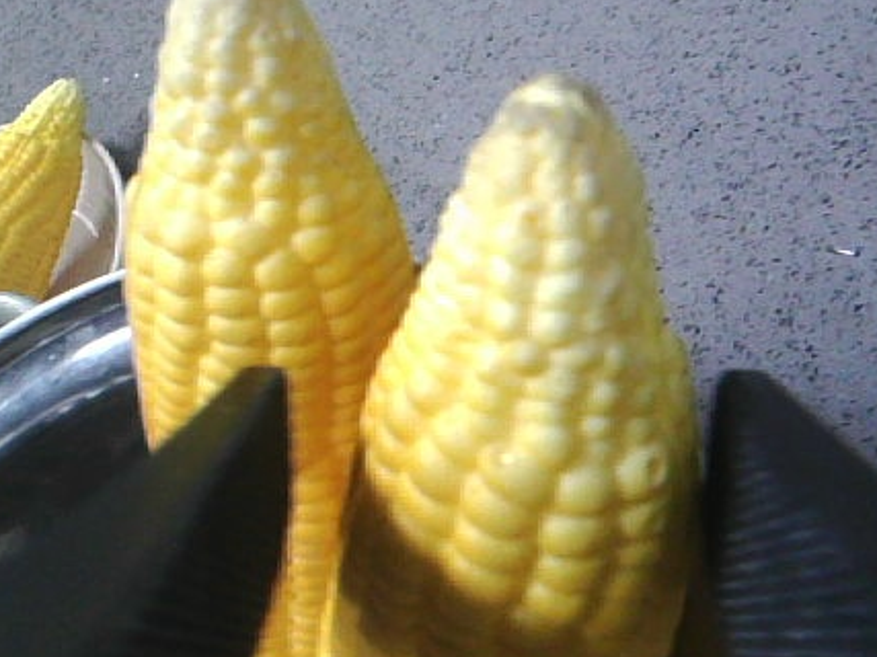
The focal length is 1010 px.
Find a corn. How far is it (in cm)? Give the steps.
Pixel: (512, 580)
Edges: (373, 382), (696, 442)
Span in pixels = √((696 − 373)² + (442 − 382)²) = 329 px
Physical span ≈ 3.6 cm
Depth = focal length × physical span / span in pixels = 1010 × 3.6 / 329 = 11.1 cm
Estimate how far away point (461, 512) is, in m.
0.105
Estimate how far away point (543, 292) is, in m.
0.097
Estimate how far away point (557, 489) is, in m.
0.102
